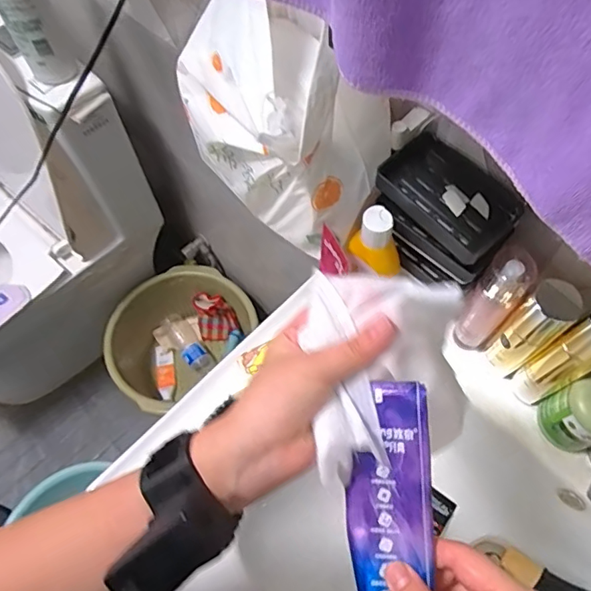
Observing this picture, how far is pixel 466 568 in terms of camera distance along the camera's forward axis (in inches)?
10.78

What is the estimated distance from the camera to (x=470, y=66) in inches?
11.23

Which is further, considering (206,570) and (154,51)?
(154,51)

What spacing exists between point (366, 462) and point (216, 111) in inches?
14.94

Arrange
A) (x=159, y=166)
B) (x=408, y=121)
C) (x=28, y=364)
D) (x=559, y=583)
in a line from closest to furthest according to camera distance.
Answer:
(x=408, y=121) → (x=559, y=583) → (x=159, y=166) → (x=28, y=364)

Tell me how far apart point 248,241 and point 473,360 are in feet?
2.786

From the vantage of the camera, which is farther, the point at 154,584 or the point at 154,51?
the point at 154,51

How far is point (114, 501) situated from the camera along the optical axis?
0.981 ft

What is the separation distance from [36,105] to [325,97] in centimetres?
70.1

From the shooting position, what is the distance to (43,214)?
3.990 feet

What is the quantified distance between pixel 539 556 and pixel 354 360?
1.714 feet

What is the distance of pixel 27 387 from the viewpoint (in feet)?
4.795

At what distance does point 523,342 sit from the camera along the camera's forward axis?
53.5 cm

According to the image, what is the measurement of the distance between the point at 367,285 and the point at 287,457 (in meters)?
0.111

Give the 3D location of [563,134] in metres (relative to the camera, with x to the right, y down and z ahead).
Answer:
(0.136, -0.081, 0.254)

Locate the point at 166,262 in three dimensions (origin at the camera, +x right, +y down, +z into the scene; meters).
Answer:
(-0.333, -0.085, 1.382)

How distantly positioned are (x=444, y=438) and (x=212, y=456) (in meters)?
0.149

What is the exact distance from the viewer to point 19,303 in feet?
3.720

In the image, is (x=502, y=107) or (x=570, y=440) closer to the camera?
(x=502, y=107)

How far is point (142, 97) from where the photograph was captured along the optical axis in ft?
3.291

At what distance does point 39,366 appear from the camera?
4.719 ft

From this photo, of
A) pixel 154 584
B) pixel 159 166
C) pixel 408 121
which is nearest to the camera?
pixel 154 584

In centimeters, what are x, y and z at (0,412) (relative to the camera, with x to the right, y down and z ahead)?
(-81.0, 32.4, 148.5)
